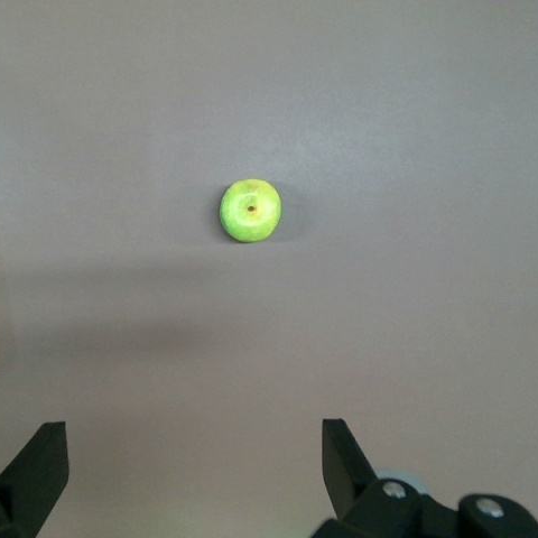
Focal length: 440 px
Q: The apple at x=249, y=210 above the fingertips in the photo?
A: Yes.
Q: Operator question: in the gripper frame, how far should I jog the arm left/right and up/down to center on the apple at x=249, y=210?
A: Right 45 mm; up 90 mm.
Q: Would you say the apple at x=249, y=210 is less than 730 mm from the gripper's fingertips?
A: Yes.
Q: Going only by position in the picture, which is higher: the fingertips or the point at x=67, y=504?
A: The fingertips.
